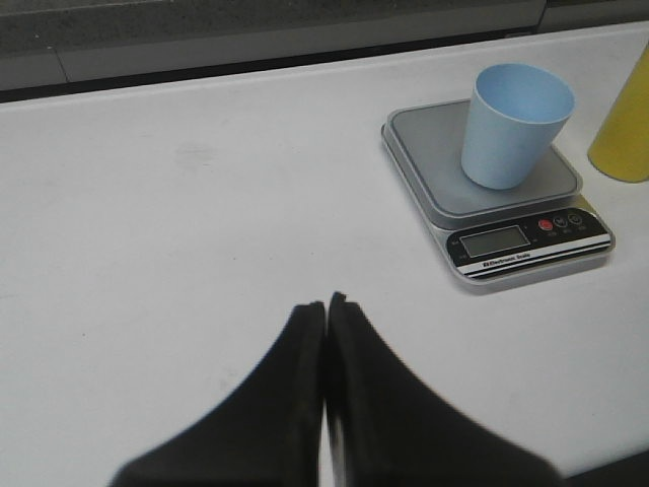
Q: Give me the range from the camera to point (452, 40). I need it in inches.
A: 25.9
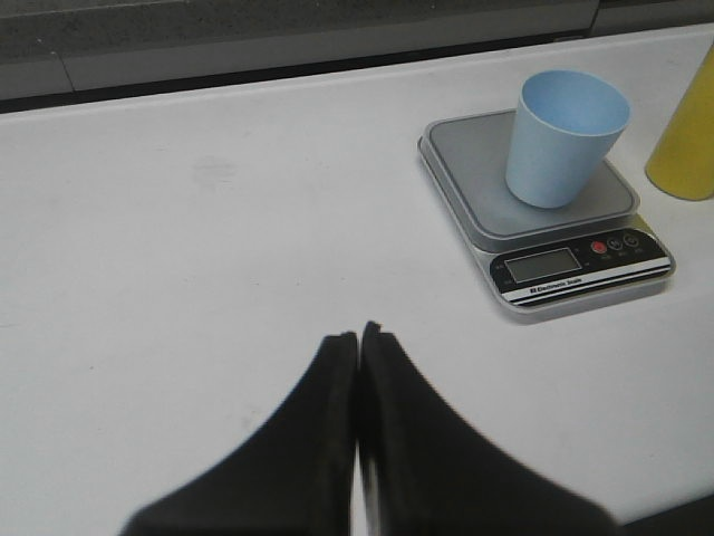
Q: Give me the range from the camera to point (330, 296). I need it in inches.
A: 16.4
